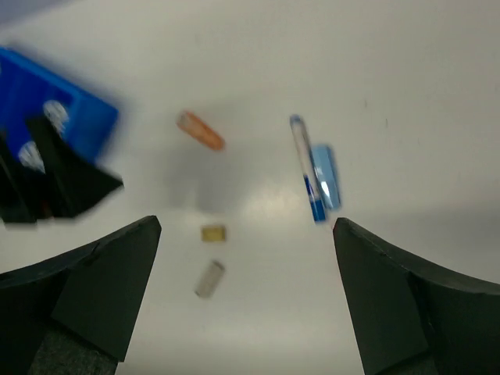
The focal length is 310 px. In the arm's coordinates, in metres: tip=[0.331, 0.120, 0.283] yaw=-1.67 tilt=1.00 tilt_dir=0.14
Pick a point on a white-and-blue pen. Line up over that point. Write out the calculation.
White-and-blue pen: at (298, 125)
Spot straight below the gripper: (323, 216)
Offset right in the picture ≈ -0.032 m
Offset up in the picture ≈ 0.121 m
Picture right, in the arm's axes = (cos(yaw), sin(yaw)) = (cos(-1.67), sin(-1.67)) = (-0.099, -0.995)
Picture up, in the arm's axes = (-sin(yaw), cos(yaw)) = (0.995, -0.099)
Move = offset right · picture right + offset up · picture up = -0.032 · (-0.099, -0.995) + 0.121 · (0.995, -0.099) = (0.124, 0.020) m
Goal = tip + move = (0.331, 0.120) + (0.124, 0.020) = (0.455, 0.140) m
Distance to move = √(0.124² + 0.020²) = 0.126 m
Lined up before the move (within 0.02 m)? 0.126 ≥ 0.02, so no
